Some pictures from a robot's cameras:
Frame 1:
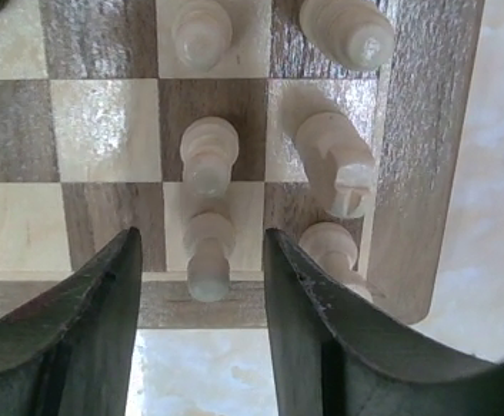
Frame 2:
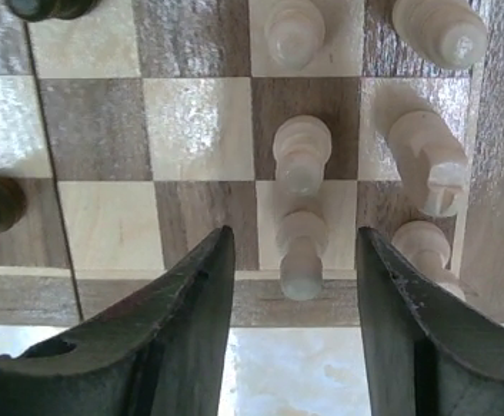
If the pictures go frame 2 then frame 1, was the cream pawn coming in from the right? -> yes
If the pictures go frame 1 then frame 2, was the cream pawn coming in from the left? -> yes
